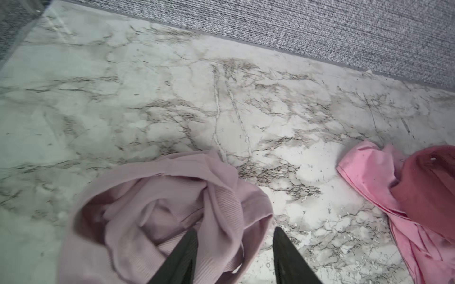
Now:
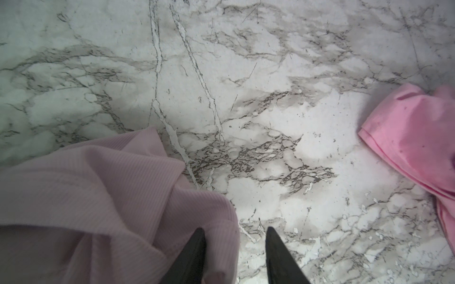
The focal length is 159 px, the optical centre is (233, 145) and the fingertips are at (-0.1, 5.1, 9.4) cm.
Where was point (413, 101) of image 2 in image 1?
[367, 151]
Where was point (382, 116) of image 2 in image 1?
[350, 159]
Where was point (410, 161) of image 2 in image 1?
[369, 189]
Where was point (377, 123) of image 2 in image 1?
[347, 163]
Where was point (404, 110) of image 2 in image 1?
[363, 156]
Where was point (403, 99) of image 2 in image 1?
[362, 150]
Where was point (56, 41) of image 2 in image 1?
[164, 95]
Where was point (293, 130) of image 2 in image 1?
[295, 161]
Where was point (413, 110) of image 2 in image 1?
[368, 157]
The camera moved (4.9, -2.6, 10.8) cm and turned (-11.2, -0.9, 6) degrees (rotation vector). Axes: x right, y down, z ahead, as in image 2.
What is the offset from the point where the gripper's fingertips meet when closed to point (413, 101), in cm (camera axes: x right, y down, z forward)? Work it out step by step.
In image 1: (367, 151)
Lens distortion: small
With the camera's turn undone = (367, 151) rotated by (11.2, 0.9, -6) degrees = (372, 105)
Parallax in x = 372 - 413 = -41 px
Pixels from centre = 372 - 233 = 139 px
Depth = (focal length · move right - pixels from centre · move ahead) / parallax = (159 · 4.9 - 139 · 10.8) / (-41) = (779.1 - 1501.2) / (-41) = -722.1 / (-41) = 17.6 cm
Right of the camera ≈ 19.8 cm
Down from the camera ≈ -4.7 cm
From the fingertips = (right, down, depth) - fingertips = (19.8, -4.7, 17.6) - (-0.1, 5.1, 9.4) = (19.9, -9.8, 8.2) cm
Between the fingers? no
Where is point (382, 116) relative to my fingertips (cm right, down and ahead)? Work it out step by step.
In image 1: (350, 159)
Lens distortion: small
With the camera's turn undone = (350, 159) rotated by (11.2, 0.9, -6) degrees = (354, 115)
Parallax in x = 354 - 382 = -28 px
Pixels from centre = 354 - 233 = 121 px
Depth = (focal length · move right - pixels from centre · move ahead) / parallax = (159 · 4.9 - 121 · 10.8) / (-28) = (779.1 - 1306.8) / (-28) = -527.7 / (-28) = 18.8 cm
Right of the camera ≈ 17.6 cm
Down from the camera ≈ -3.3 cm
From the fingertips = (right, down, depth) - fingertips = (17.6, -3.3, 18.8) - (-0.1, 5.1, 9.4) = (17.7, -8.4, 9.4) cm
Between the fingers? no
